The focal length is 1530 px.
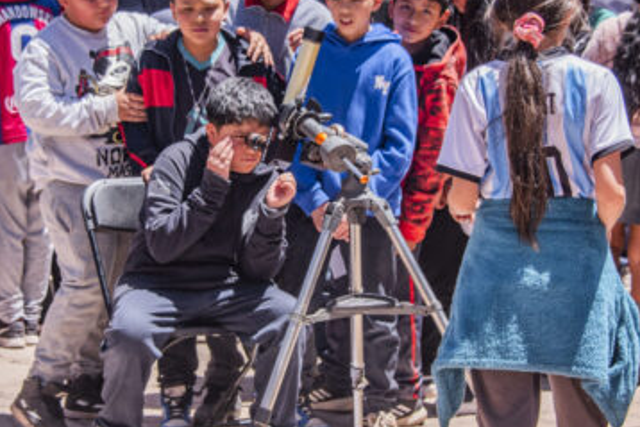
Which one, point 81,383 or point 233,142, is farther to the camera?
point 81,383

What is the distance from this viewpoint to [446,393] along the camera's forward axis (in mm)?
4051

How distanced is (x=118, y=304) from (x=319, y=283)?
2.16 feet

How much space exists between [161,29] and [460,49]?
118 centimetres

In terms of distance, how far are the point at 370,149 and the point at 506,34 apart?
5.31 ft

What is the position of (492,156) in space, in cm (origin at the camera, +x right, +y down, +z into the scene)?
(44, -15, 392)

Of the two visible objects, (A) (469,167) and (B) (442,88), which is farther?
(B) (442,88)

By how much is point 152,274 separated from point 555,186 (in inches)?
68.3

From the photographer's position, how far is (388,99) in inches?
219

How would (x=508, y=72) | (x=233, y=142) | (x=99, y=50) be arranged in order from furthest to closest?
(x=99, y=50) → (x=233, y=142) → (x=508, y=72)

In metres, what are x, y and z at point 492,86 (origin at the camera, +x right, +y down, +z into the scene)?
(0.44, -0.33, 3.93)

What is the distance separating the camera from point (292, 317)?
15.6 feet

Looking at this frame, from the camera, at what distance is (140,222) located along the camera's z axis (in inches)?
202

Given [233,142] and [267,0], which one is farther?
[267,0]

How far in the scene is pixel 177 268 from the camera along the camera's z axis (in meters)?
5.11

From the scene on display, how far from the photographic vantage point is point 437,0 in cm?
583

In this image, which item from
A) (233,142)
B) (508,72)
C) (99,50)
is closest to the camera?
(508,72)

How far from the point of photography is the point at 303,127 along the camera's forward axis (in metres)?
4.88

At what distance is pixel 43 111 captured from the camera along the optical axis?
18.5 feet

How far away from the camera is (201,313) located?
5.03 meters

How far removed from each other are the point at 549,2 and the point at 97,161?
2.33 m

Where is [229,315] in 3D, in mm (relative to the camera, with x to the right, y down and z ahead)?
(-298, 336, 5066)

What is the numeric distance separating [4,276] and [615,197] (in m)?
3.91
